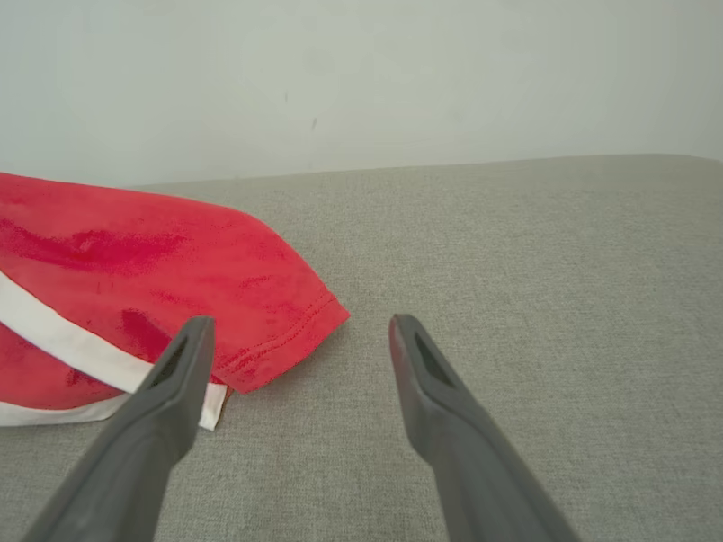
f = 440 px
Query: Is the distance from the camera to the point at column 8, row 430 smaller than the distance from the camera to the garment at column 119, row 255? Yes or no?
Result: Yes.
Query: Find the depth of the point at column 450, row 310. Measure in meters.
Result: Somewhere near 0.270 meters.
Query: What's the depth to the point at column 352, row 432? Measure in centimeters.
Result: 21.1 centimeters.
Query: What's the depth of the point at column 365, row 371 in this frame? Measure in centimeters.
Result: Roughly 23.5 centimeters.
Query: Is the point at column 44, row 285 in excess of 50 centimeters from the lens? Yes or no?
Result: No.
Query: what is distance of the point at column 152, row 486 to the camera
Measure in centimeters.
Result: Close to 6.8 centimeters.
